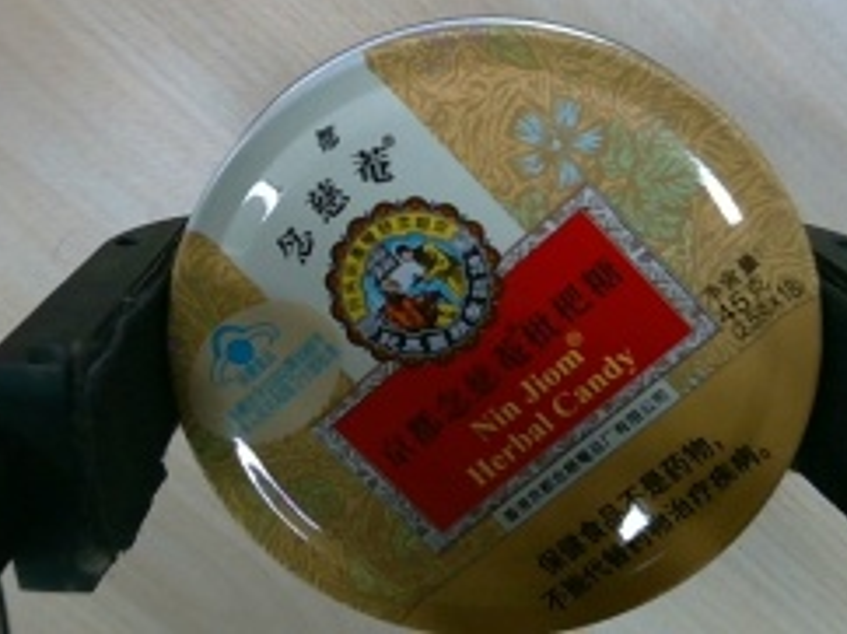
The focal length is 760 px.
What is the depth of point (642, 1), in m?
0.13
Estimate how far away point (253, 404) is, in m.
0.07
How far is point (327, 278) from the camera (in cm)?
7.2
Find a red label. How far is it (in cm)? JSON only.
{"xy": [470, 415], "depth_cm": 7.3}
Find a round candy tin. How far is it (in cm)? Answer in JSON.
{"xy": [495, 320], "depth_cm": 7.1}
